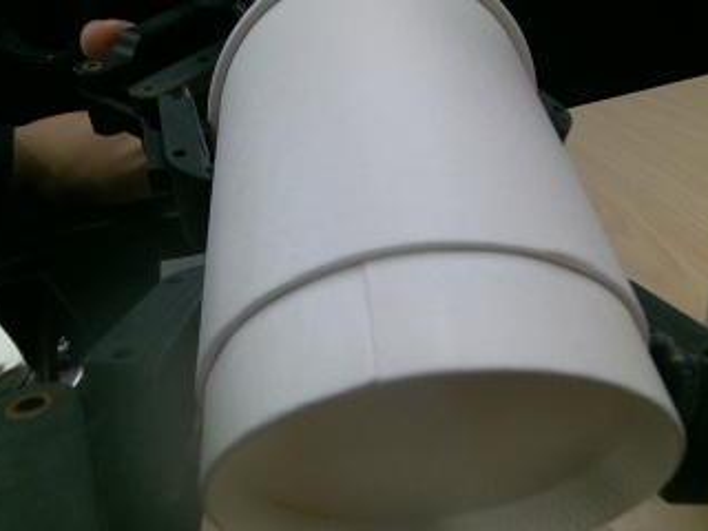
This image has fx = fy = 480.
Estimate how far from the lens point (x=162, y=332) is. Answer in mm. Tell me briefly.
Looking through the camera, point (x=162, y=332) is about 67mm away.
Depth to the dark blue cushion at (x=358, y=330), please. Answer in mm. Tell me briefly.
This image doesn't seem to have a dark blue cushion in it.
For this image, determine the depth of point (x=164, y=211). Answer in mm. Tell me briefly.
Looking through the camera, point (x=164, y=211) is about 369mm away.
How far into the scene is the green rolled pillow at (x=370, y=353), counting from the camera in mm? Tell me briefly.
I don't see the green rolled pillow anywhere in the frame.
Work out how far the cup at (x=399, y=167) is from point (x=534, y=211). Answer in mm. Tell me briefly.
As the crow flies, the cup at (x=399, y=167) to point (x=534, y=211) is 18mm.
